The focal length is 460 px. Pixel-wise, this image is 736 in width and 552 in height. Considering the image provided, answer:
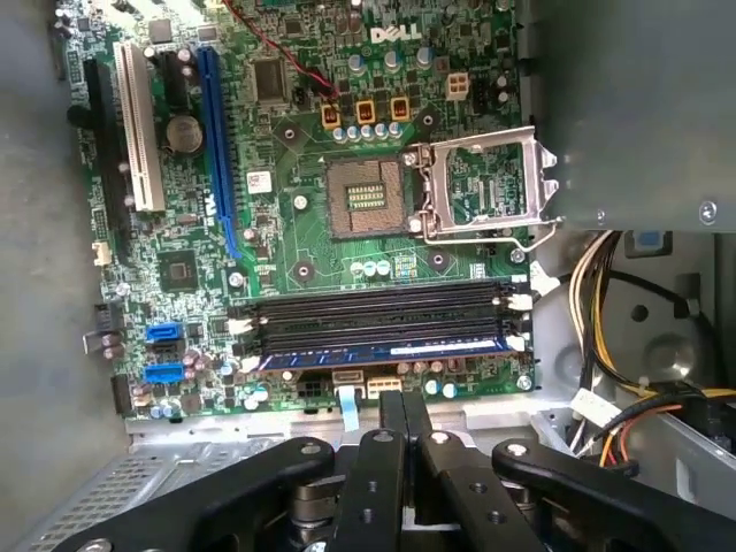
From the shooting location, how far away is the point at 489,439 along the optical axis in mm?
267

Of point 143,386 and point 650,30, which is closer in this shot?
point 650,30

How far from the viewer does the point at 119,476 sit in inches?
9.64

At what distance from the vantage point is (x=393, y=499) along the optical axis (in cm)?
8.6

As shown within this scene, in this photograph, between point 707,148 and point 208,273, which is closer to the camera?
point 707,148

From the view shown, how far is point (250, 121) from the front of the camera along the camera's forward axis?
24.5cm

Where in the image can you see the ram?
[385, 351]

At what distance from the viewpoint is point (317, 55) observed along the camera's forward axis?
239 millimetres

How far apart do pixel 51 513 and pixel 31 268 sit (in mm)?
118

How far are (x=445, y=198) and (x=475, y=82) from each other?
0.205 ft

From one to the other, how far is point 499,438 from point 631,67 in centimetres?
20.6

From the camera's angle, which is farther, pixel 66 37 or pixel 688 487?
pixel 66 37

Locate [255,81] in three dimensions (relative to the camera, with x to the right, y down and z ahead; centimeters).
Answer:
(-6.1, -10.7, 24.2)

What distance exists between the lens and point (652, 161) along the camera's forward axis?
0.142 m

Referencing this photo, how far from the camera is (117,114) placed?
242 millimetres

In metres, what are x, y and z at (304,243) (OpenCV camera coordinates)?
(-0.036, -0.021, 0.252)

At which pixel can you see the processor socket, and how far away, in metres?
[367, 197], 0.247 metres

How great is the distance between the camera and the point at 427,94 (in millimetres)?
239

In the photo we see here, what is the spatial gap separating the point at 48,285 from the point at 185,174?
8.9 centimetres
